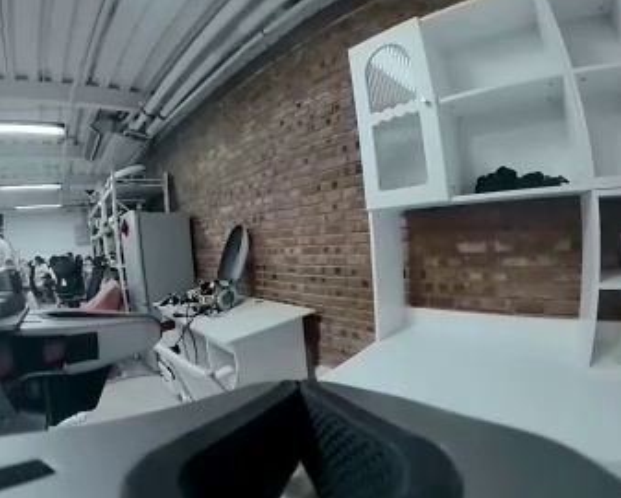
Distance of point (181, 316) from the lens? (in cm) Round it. ~158 cm
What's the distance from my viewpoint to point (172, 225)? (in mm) ~2428 mm
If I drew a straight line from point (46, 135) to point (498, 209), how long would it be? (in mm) ~4273 mm
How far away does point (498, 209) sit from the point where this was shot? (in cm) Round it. ~97 cm
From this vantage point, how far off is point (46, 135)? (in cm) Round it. ~240 cm
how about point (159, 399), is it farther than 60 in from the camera Yes
